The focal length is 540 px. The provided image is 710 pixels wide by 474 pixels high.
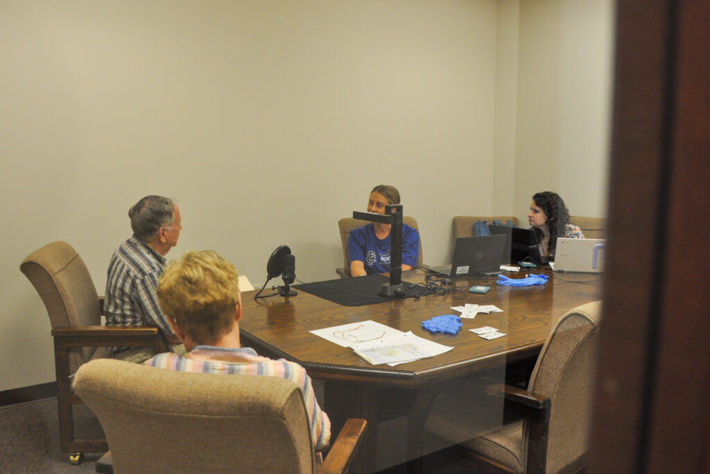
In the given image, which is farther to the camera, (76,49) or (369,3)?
(369,3)

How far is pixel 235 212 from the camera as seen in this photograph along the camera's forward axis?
11.2 ft

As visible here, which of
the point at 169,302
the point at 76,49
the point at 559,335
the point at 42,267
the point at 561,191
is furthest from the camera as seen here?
the point at 76,49

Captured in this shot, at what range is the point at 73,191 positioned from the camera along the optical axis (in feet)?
9.57

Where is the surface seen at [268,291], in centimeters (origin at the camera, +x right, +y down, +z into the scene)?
(-39, 24, 243)

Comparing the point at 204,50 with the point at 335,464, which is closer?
the point at 335,464

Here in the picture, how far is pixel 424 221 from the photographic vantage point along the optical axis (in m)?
4.31

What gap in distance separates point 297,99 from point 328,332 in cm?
220

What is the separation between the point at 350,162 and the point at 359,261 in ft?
3.35

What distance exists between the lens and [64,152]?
288 centimetres

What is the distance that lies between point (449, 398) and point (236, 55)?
251cm

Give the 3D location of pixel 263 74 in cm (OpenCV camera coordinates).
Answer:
(-59, -104, 345)

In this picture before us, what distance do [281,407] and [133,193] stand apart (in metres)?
2.54

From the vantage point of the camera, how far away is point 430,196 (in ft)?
14.2

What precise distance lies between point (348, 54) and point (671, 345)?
3.73 m

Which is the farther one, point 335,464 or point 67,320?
point 67,320

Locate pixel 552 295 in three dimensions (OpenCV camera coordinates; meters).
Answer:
(0.86, 0.25, 2.34)

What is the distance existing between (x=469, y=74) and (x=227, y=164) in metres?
2.10

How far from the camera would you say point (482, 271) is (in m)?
2.71

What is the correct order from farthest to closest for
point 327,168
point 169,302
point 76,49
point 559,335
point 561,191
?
point 327,168
point 76,49
point 559,335
point 169,302
point 561,191

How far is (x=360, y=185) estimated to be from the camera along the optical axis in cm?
395

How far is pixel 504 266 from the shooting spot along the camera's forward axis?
2895mm

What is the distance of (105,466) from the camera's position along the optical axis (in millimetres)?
1286
